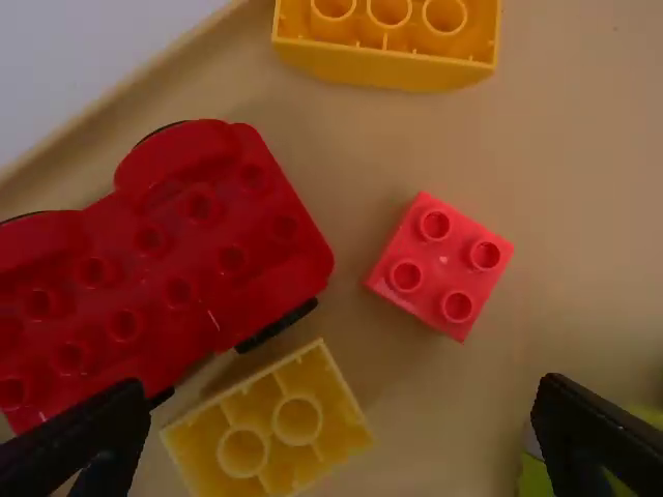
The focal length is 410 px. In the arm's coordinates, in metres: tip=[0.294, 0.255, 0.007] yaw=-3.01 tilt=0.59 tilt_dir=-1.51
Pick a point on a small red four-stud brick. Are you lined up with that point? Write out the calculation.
Small red four-stud brick: pixel (440, 265)
Where the gripper would land: (339, 386)
Error right in the image ≈ 0.029 m
Error up in the image ≈ 0.034 m
Image right, in the arm's axes = (cos(yaw), sin(yaw)) = (cos(-3.01), sin(-3.01)) = (-0.991, -0.131)
Image up, in the arm's axes = (-sin(yaw), cos(yaw)) = (0.131, -0.991)
Move = error right × image right + error up × image up = 0.029 × (-0.991, -0.131) + 0.034 × (0.131, -0.991) = (-0.024, -0.037) m
Goal = tip + move = (0.294, 0.255) + (-0.024, -0.037) = (0.270, 0.218) m
Distance to move = √((-0.024)² + (-0.037)²) = 0.044 m
Lined up (within 0.02 m)? 0.044 ≥ 0.02, so no
